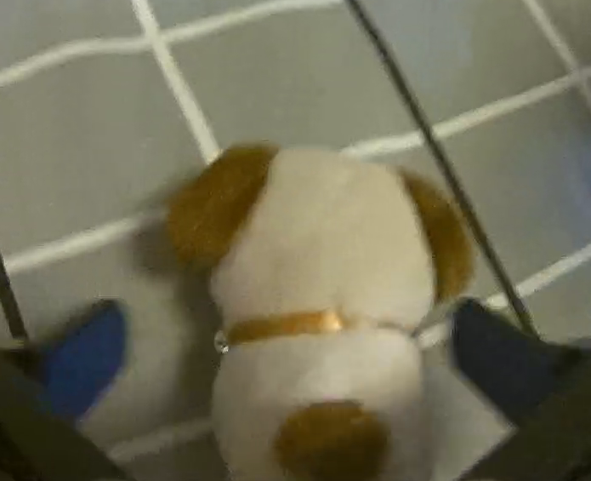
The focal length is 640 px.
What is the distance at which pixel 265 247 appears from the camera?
0.14m

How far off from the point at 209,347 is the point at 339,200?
2.31 inches

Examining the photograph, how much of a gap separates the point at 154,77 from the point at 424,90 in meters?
0.09

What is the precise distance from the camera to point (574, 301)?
196 mm

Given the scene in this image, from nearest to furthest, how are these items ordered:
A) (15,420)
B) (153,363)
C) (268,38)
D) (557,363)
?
1. (15,420)
2. (557,363)
3. (153,363)
4. (268,38)

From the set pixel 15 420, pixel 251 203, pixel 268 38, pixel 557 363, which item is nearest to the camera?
pixel 15 420

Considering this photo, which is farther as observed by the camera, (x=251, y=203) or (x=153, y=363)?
(x=153, y=363)

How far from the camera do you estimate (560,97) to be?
0.705 ft

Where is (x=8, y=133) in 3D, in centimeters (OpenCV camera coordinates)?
(-8.5, -3.0, 17.3)

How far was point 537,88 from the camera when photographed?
0.701 ft

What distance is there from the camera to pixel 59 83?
0.18m

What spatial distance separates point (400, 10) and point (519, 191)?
0.08 metres

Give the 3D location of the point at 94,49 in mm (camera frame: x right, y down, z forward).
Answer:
(-63, -58, 185)

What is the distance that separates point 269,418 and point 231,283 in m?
0.03

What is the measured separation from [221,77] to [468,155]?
84 mm

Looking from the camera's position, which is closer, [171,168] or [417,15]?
[171,168]

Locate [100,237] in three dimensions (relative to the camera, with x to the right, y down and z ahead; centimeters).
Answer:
(-5.4, 0.0, 17.1)

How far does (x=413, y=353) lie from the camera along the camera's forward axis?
0.427 feet

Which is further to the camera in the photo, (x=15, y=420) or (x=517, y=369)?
(x=517, y=369)

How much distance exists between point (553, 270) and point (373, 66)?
9.0 cm

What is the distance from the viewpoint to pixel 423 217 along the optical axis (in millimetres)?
144

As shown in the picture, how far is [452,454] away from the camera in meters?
0.17

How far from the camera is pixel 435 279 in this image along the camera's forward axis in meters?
0.14
